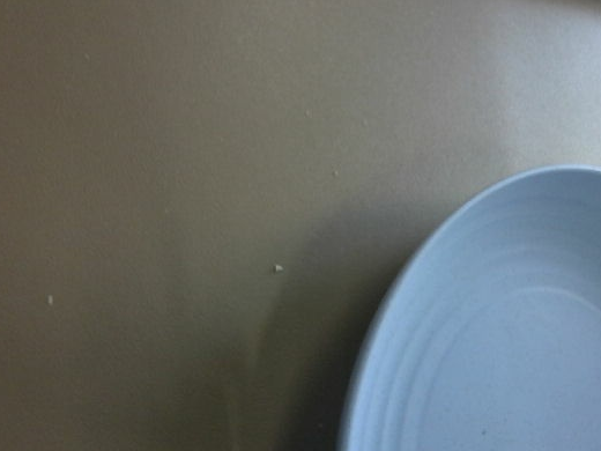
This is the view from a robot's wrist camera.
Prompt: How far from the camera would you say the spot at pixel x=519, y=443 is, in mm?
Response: 199 millimeters

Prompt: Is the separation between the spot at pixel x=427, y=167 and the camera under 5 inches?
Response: no

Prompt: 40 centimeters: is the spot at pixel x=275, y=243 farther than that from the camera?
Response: no

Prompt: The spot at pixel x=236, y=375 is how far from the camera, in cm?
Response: 16.4 centimeters

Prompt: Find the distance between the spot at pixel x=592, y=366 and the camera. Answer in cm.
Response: 22.0 centimeters

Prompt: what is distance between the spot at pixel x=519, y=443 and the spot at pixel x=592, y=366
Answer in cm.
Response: 5.1 centimeters

